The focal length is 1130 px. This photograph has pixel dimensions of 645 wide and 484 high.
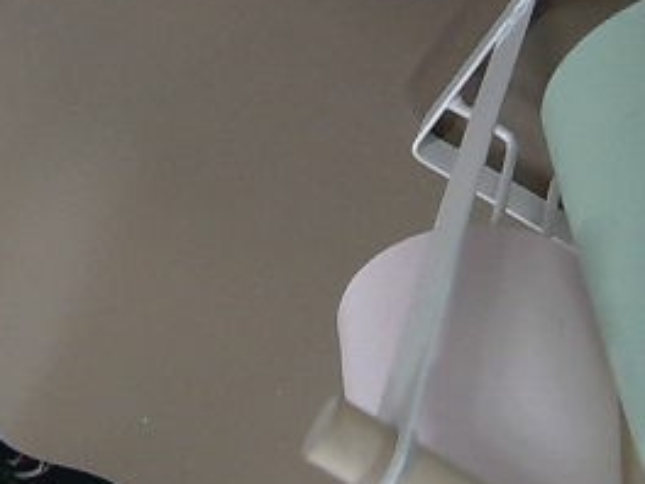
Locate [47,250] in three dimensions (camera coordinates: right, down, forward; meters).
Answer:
(-0.121, 0.004, 0.497)

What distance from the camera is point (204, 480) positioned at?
58.7 centimetres

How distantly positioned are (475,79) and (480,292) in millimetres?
98

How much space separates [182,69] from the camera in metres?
0.400

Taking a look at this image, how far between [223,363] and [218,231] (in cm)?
8.3

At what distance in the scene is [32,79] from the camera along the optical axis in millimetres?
427

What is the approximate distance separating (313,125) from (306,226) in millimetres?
51

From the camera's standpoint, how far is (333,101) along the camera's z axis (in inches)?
15.30

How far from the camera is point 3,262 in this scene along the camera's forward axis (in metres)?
0.513

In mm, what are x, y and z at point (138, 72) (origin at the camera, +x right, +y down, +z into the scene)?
(-67, -62, 408)

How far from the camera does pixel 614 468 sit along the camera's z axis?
27.3cm

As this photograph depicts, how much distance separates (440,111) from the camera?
36.1 centimetres

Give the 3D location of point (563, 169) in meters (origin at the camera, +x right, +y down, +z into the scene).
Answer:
(0.051, -0.015, 0.239)

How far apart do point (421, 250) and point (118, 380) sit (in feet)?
0.946

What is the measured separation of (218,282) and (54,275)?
0.083m

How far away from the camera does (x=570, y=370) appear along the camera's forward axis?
0.276 meters

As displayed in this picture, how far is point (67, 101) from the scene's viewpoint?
0.429m
